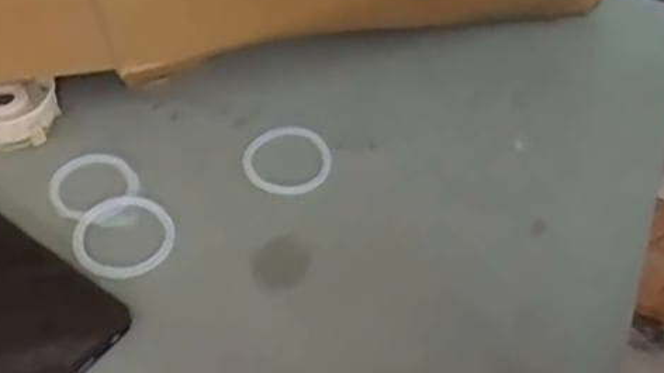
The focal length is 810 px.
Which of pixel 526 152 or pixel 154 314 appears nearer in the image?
pixel 154 314

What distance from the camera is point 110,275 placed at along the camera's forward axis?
0.474 metres

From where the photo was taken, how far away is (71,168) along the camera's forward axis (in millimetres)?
524

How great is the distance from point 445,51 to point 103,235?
26.5 cm

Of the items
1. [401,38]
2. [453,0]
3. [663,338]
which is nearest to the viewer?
[401,38]

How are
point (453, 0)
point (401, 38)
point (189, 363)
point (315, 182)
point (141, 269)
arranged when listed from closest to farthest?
point (189, 363), point (141, 269), point (315, 182), point (401, 38), point (453, 0)

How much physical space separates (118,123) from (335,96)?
16.4cm

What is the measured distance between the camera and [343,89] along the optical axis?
2.030 feet

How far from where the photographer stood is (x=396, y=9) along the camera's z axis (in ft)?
3.411

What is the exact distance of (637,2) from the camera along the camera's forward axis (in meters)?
0.659

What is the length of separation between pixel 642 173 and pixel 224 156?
313 millimetres

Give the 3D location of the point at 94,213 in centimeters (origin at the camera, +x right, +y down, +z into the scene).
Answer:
(-14.7, 1.7, 50.8)

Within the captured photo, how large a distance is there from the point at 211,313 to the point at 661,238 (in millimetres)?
930

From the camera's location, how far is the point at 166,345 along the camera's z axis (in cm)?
43.8

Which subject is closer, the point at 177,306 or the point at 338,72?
the point at 177,306

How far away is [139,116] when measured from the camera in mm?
562

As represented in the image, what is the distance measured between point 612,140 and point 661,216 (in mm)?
616

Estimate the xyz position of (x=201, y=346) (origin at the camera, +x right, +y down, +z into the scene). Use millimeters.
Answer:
(-70, 86, 437)

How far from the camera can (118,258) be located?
48.4 cm

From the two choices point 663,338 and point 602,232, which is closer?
point 602,232

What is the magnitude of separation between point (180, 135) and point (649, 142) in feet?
1.116

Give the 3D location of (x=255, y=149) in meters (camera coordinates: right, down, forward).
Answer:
(-0.050, -0.024, 0.537)

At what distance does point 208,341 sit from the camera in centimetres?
43.9
